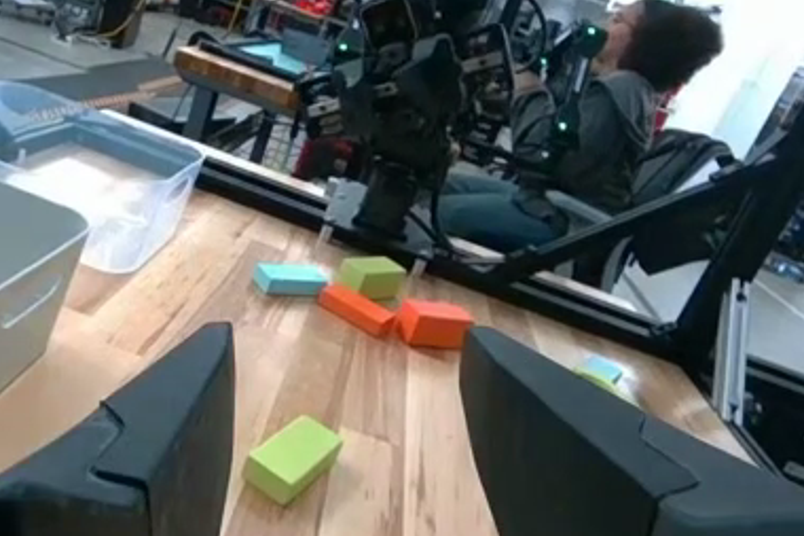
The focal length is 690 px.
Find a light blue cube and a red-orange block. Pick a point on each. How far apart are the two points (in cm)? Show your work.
Light blue cube: at (280, 278), depth ≈ 57.1 cm
Red-orange block: at (345, 301), depth ≈ 57.6 cm
Offset in the image plane ≈ 5.8 cm
Depth offset = 57.6 - 57.1 = 0.5 cm
Distance = sqrt(offset in the image plane^2 + depth offset^2) = sqrt(5.8^2 + 0.5^2) = 5.8 cm
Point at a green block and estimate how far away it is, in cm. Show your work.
Position in the image: (288, 460)
Edge pixels: (273, 437), (313, 480)
Apparent size = sqrt((313 - 273)^2 + (480 - 437)^2) = 59 px
Actual size ≈ 3.1 cm
Depth = focal length * actual size / apparent size = 690 * 3.1 / 59 = 36.3 cm
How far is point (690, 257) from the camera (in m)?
0.807
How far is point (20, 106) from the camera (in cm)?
65.3
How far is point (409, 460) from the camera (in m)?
0.414
